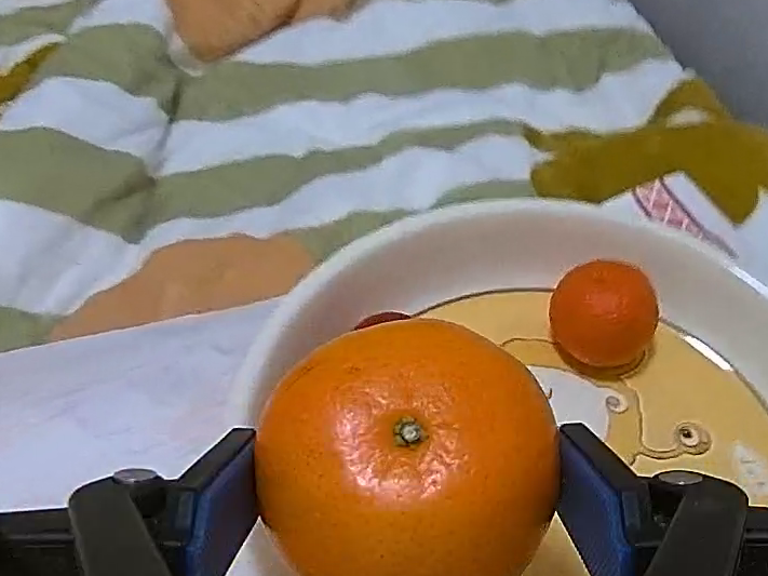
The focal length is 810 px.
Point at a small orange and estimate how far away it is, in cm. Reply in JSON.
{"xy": [603, 315], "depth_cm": 25.3}
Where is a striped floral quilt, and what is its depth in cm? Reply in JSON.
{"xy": [88, 93], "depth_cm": 58.9}
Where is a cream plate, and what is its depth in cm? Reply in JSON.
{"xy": [750, 323], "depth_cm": 26.4}
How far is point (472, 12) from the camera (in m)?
0.768
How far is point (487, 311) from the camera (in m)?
0.277
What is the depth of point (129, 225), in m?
0.553
